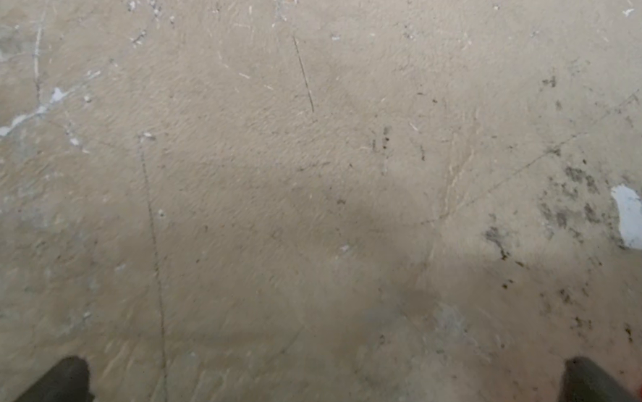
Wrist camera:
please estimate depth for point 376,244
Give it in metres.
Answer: 0.146
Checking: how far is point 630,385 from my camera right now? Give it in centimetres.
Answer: 15.5
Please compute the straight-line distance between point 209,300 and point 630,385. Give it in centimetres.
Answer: 12.6
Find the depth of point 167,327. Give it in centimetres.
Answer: 12.8
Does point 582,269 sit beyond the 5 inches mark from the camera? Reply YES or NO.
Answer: YES
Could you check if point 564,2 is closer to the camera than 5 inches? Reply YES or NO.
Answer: NO
